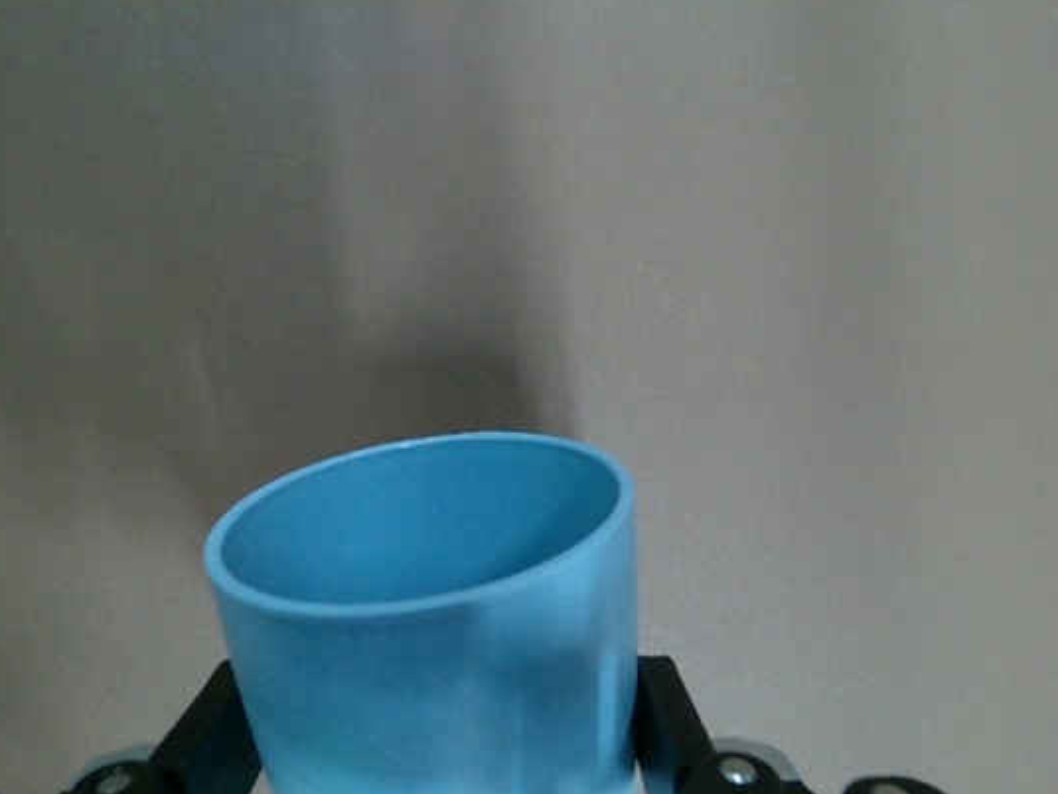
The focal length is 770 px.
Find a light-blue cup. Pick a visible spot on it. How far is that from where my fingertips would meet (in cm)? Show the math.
Where the fingertips would meet: pixel (450, 684), depth: about 16.4 cm
Light-blue cup: pixel (488, 700), depth: about 11.2 cm
Ahead = object depth - fingertip depth = 11.2 - 16.4 = -5.2 cm
Right of the fingertips: about 0.9 cm
Down from the fingertips: about -1.6 cm
Total distance = sqrt(ahead^2 + right^2 + down^2) = sqrt((-5.2)^2 + 0.9^2 + (-1.6)^2) = 5.5 cm
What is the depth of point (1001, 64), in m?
0.203
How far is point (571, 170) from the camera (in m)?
0.191
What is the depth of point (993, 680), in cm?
21.5
